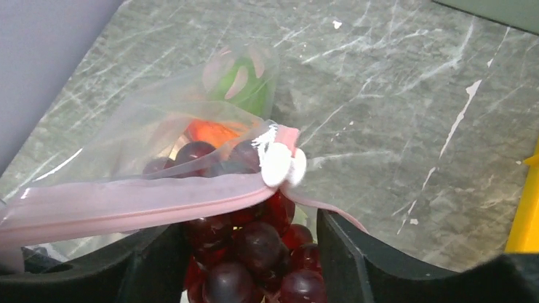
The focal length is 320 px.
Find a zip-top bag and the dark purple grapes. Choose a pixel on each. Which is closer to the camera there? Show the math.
Zip-top bag: pixel (137, 137), depth ~ 42.2 cm
Dark purple grapes: pixel (224, 287), depth ~ 12.3 cm
Depths: 12.3 < 42.2
Closer: dark purple grapes
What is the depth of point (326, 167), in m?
0.36
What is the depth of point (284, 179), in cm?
11.4
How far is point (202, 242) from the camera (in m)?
0.13
